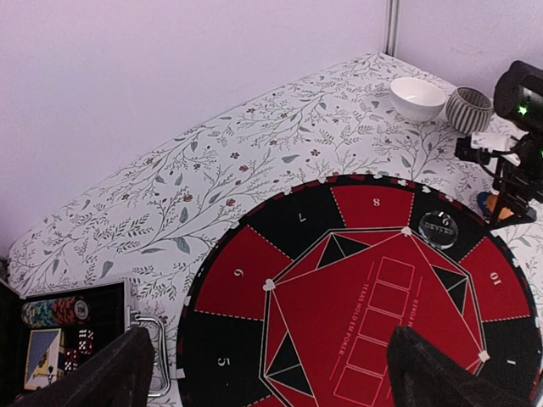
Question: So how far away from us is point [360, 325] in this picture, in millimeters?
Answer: I'd estimate 301 mm.

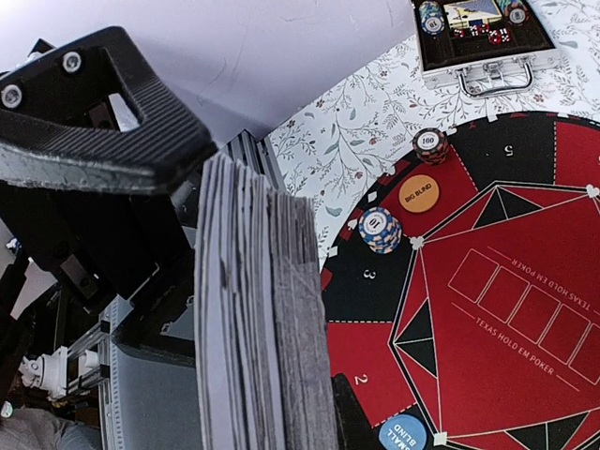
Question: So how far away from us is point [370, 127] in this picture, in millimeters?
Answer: I'd estimate 443 mm.

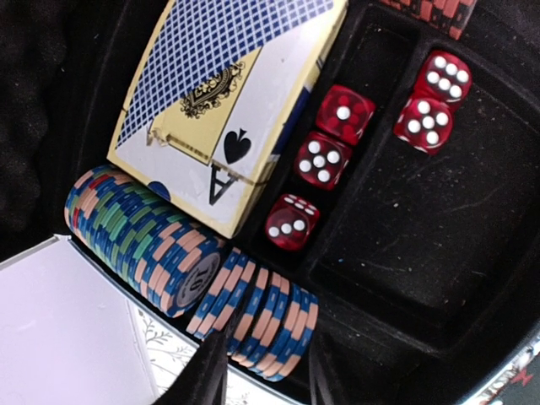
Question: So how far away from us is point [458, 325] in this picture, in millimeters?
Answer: I'd estimate 93 mm.

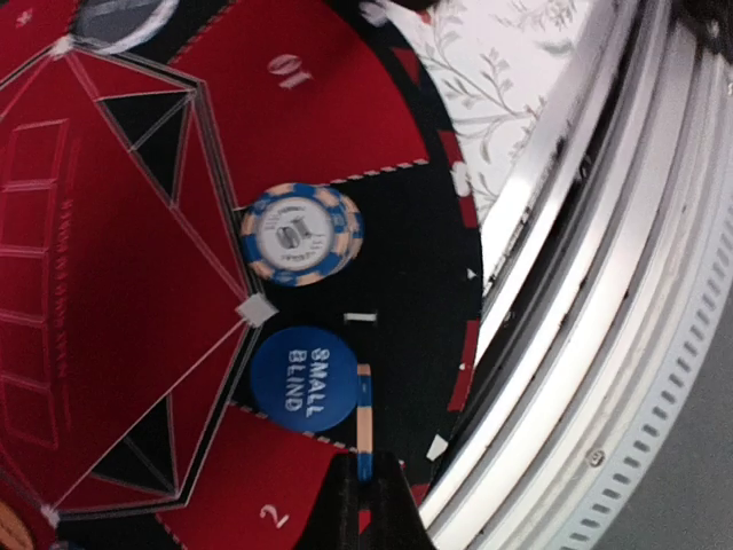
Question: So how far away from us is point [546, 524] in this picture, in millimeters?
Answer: I'd estimate 171 mm.

